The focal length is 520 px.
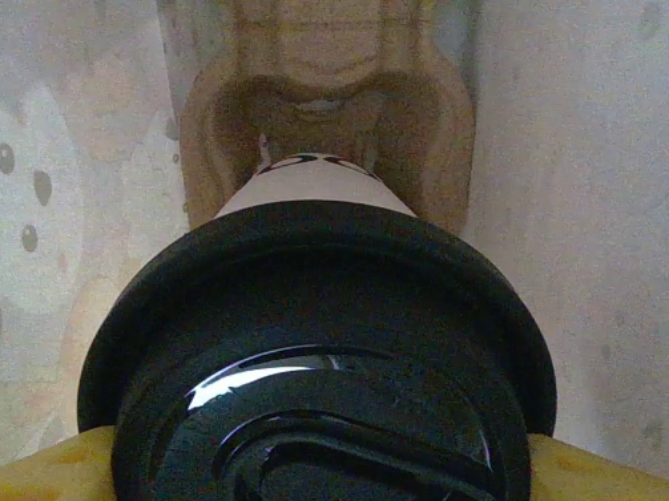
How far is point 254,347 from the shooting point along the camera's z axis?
7.2 cm

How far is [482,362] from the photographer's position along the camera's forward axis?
0.248 ft

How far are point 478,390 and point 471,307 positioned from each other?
1.5 centimetres

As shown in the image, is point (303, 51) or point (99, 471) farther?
point (303, 51)

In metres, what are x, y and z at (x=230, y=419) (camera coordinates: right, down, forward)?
(-0.015, 0.025, 0.075)

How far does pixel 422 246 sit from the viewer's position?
81 millimetres

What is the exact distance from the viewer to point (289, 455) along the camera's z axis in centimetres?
7.8

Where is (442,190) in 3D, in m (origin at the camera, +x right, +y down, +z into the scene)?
(0.051, -0.028, 0.252)

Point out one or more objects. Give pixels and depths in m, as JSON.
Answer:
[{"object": "cup tray", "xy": [329, 102], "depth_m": 0.233}, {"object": "coffee", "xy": [319, 395], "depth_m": 0.075}]

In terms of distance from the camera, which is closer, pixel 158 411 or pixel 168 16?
pixel 158 411

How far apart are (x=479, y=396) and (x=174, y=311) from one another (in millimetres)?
49

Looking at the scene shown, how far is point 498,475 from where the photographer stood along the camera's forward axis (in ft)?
0.264

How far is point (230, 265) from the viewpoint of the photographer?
0.082m

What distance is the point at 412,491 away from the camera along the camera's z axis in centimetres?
8.1

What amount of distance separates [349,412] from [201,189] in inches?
7.35

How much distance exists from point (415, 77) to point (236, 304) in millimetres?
178

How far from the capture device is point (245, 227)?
0.081 meters

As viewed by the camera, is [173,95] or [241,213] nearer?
[241,213]
